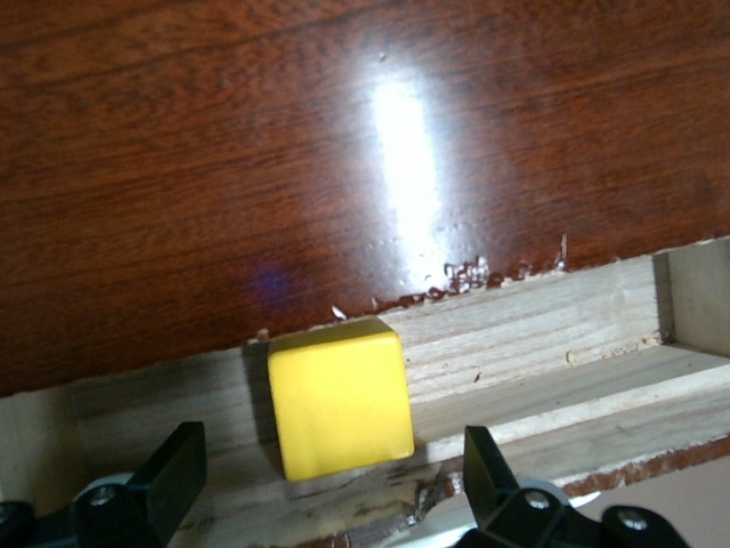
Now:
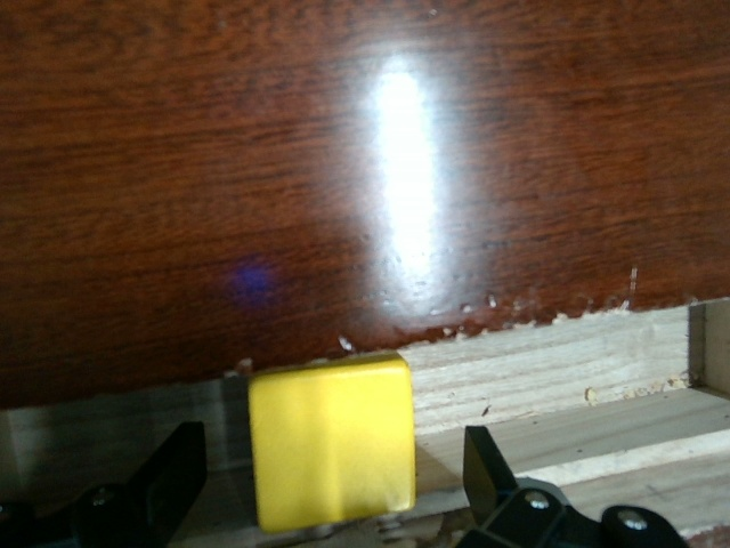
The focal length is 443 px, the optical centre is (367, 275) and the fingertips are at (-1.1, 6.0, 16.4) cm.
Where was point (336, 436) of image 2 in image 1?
[341, 398]
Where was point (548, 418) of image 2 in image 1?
[533, 380]
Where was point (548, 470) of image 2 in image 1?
[529, 420]
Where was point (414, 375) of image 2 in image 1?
[411, 349]
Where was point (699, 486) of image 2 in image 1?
[660, 423]
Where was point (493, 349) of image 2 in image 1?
[478, 323]
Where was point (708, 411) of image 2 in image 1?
[675, 362]
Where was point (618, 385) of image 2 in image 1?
[596, 347]
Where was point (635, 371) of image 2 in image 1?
[610, 333]
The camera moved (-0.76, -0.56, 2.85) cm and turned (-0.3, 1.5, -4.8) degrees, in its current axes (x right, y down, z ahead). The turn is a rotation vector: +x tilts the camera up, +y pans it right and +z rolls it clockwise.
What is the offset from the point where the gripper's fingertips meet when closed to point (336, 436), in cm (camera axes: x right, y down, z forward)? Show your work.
In image 1: (341, 398)
Lens distortion: small
Corrected for the turn = (341, 398) rotated by (0.3, -1.5, 4.8) degrees = (319, 393)
Disparity in y = 393 - 436 = -43 px
Pixels from centre = 393 - 275 = 118 px
Depth = (focal length · move down - pixels from centre · move ahead) / disparity = (443 · (-0.56) - 118 · 2.85) / (-43) = (-248.08 - 336.3) / (-43) = -584.38 / (-43) = 13.6 cm
Right of the camera = (x - centre x) · depth / focal length = (336 - 367) · 13.6 / 443 = -1.0 cm
Down from the camera = (y - centre y) · depth / focal length = (436 - 275) · 13.6 / 443 = 4.9 cm
From the fingertips = (right, down, depth) - fingertips = (-1.0, 4.9, 13.6) - (-1.1, 6.0, 16.4) = (0.1, -1.1, -2.8) cm
If I closed now, would that point be between the fingertips? maybe
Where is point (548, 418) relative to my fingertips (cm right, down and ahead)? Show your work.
In image 1: (533, 380)
Lens distortion: small
Corrected for the turn = (533, 380) rotated by (0.3, -1.5, 4.8) degrees = (511, 390)
Disparity in x = 511 - 548 = -37 px
Pixels from centre = 511 - 367 = 144 px
Depth = (focal length · move right - pixels from centre · move ahead) / disparity = (443 · (-0.76) - 144 · 2.85) / (-37) = (-336.68 - 410.4) / (-37) = -747.08 / (-37) = 20.2 cm
Right of the camera = (x - centre x) · depth / focal length = (548 - 367) · 20.2 / 443 = 8.3 cm
Down from the camera = (y - centre y) · depth / focal length = (418 - 275) · 20.2 / 443 = 6.5 cm
From the fingertips = (right, down, depth) - fingertips = (8.3, 6.5, 20.2) - (-1.1, 6.0, 16.4) = (9.4, 0.5, 3.8) cm
If I closed now, would that point be between the fingertips? no
